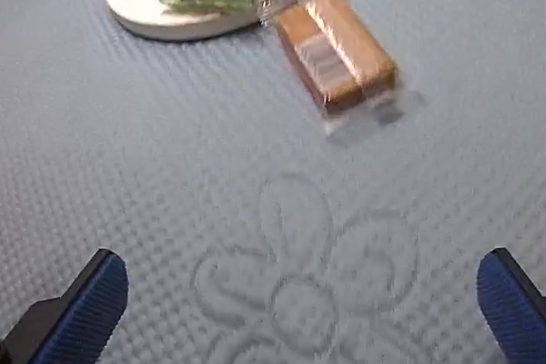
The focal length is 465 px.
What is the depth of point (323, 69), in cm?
20.3
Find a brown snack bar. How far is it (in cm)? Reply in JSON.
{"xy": [339, 54], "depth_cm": 20.5}
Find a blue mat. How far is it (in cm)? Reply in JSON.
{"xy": [181, 159], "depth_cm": 20.7}
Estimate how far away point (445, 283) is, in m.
0.155
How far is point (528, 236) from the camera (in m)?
0.157
